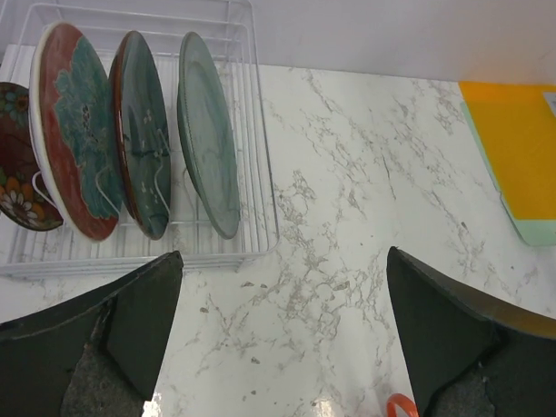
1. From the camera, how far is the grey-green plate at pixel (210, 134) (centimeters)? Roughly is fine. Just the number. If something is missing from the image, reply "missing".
38
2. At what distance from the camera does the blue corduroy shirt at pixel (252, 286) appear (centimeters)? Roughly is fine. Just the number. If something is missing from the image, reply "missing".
missing
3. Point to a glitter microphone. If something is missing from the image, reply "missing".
missing
